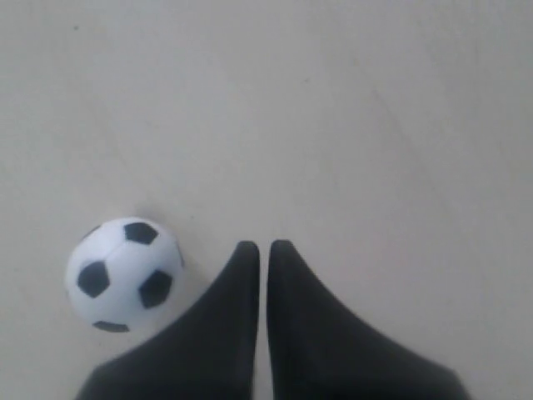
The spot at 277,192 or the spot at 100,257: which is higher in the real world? The spot at 100,257.
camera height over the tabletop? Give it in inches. 5.1 inches.
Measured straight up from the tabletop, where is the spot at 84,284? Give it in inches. 1.3 inches.
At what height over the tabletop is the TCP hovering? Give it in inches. 1.0 inches.
